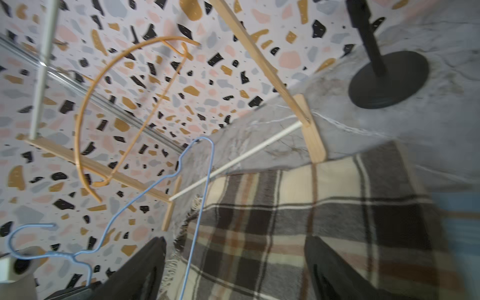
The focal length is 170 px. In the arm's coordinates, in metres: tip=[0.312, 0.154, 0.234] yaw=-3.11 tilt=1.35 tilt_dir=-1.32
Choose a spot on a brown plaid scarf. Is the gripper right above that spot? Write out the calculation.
Brown plaid scarf: pixel (357, 200)
Spot straight below the gripper: (359, 294)
Gap right in the image ≈ 0.047 m
Gap up in the image ≈ 0.084 m
Image right, in the arm's axes = (cos(yaw), sin(yaw)) = (cos(-3.11), sin(-3.11)) = (-1.000, -0.032)
Image up, in the arm's axes = (-sin(yaw), cos(yaw)) = (0.032, -1.000)
Move = gap right × image right + gap up × image up = 0.047 × (-1.000, -0.032) + 0.084 × (0.032, -1.000) = (-0.044, -0.086) m
New position = tip + move = (0.312, 0.154) + (-0.044, -0.086) = (0.268, 0.068) m
Distance to move = √((-0.044)² + (-0.086)²) = 0.097 m
Lined up (within 0.02 m)? 0.097 ≥ 0.02, so no
